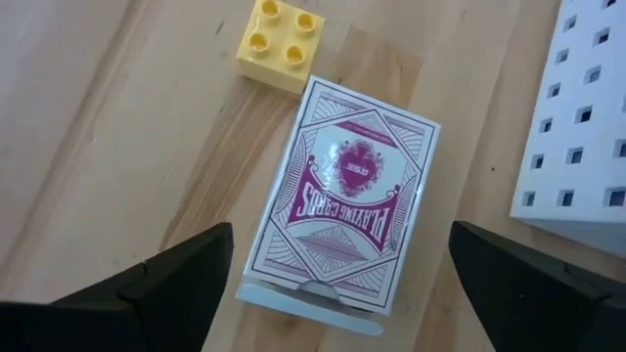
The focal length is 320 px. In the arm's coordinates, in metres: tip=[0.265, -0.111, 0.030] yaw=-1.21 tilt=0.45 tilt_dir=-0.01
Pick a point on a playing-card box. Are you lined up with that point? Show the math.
Playing-card box: at (344, 203)
Spot straight below the gripper: (329, 228)
Gap right in the picture ≈ 0.007 m
Gap up in the picture ≈ 0.010 m
Picture right, in the arm's axes = (cos(yaw), sin(yaw)) = (cos(-1.21), sin(-1.21)) = (0.353, -0.936)
Picture up, in the arm's axes = (-sin(yaw), cos(yaw)) = (0.936, 0.353)
Move = gap right · picture right + gap up · picture up = 0.007 · (0.353, -0.936) + 0.010 · (0.936, 0.353) = (0.012, -0.003) m
New position = tip + move = (0.265, -0.111) + (0.012, -0.003) = (0.277, -0.114) m
Length of the move = √(0.012² + (-0.003)²) = 0.012 m
Lined up (within 0.02 m)? 0.012 < 0.02, so yes
